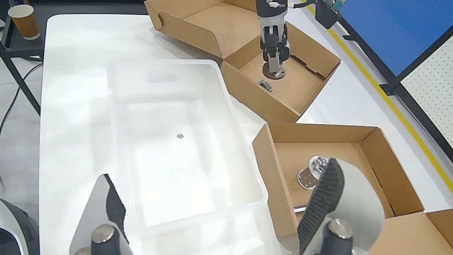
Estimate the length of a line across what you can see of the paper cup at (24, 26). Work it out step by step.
Physical span ≈ 11.7 cm
Edge pixels: (19, 4), (27, 39)
Span in pixels = √((27 − 19)² + (39 − 4)²) = 36 px
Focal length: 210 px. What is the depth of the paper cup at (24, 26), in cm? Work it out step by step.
Depth = focal length × physical span / span in pixels = 210 × 11.7 / 36 = 68.2 cm
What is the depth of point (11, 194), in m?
0.780
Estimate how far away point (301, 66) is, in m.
0.647
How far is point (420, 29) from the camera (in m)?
1.371
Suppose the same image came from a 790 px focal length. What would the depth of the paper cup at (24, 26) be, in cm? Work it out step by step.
Depth = focal length × physical span / span in pixels = 790 × 11.7 / 36 = 256.8 cm
